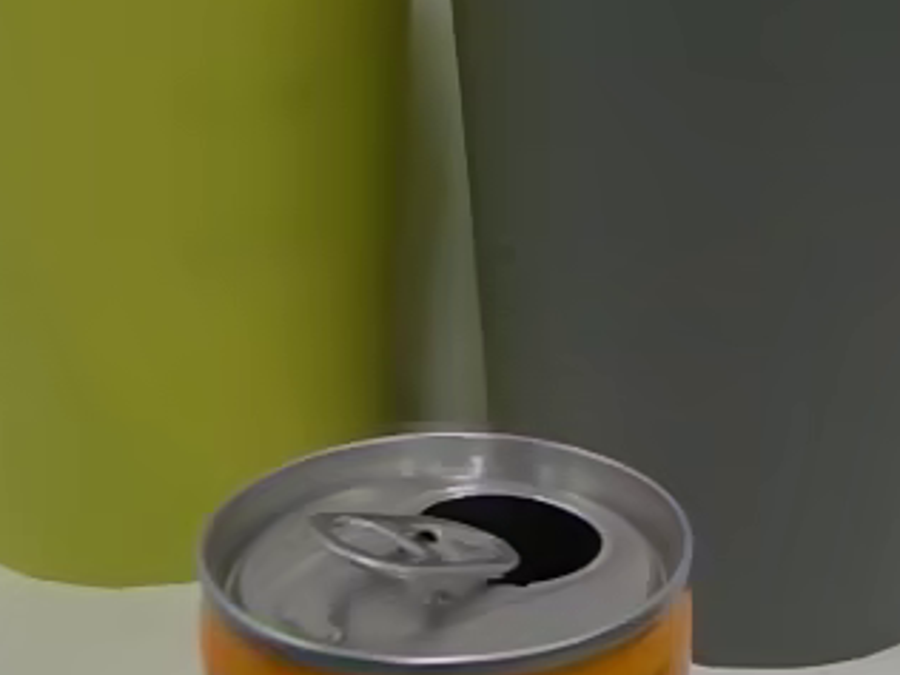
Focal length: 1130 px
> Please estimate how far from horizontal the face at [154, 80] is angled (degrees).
82°
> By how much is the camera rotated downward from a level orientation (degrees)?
17°
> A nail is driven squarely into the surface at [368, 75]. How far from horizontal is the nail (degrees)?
7°
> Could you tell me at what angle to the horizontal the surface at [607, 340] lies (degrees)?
84°
